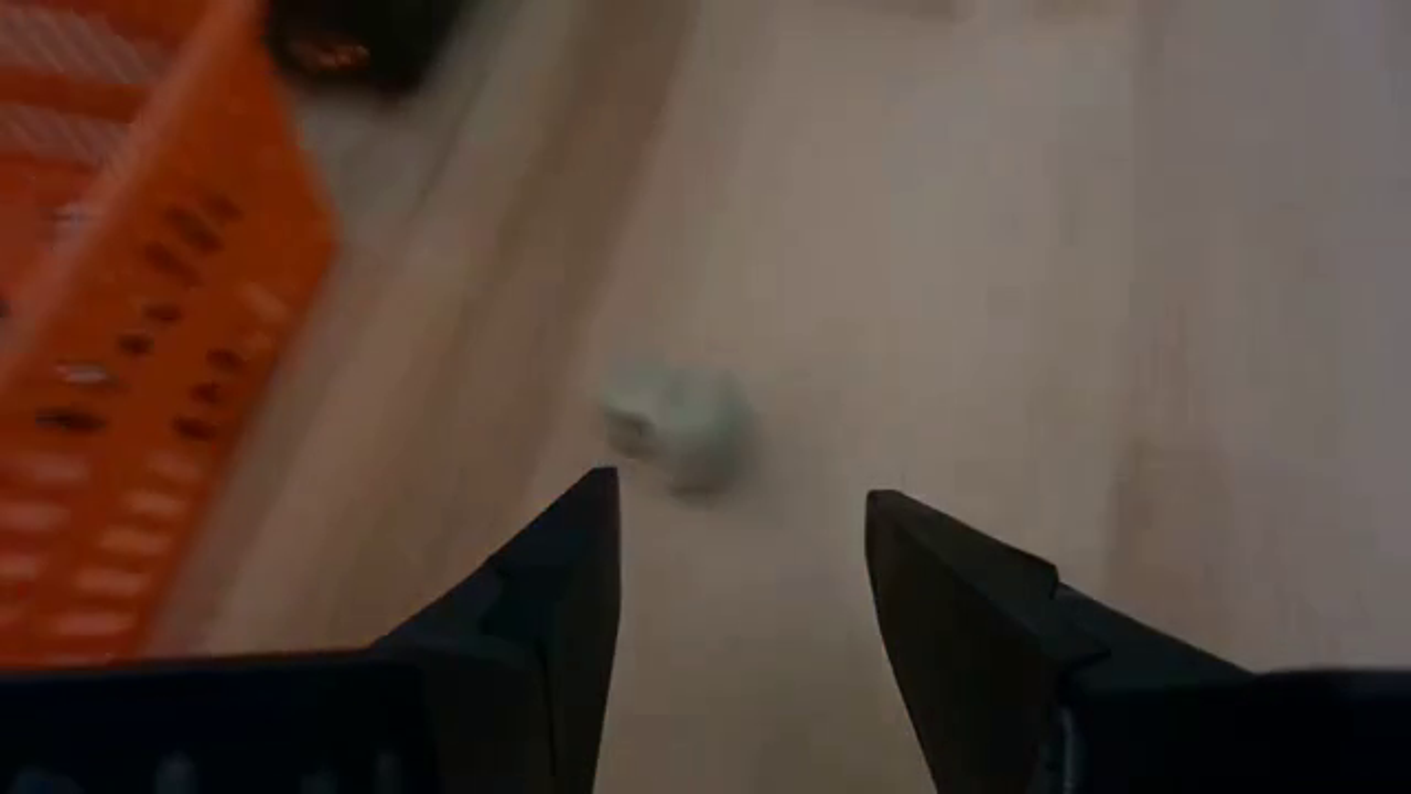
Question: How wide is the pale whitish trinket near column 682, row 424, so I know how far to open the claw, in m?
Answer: 0.030 m

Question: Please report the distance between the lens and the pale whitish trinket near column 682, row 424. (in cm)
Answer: 14.0 cm

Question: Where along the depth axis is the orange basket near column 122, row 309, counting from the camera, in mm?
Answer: 107 mm

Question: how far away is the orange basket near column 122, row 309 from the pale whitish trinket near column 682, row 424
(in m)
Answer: 0.092 m

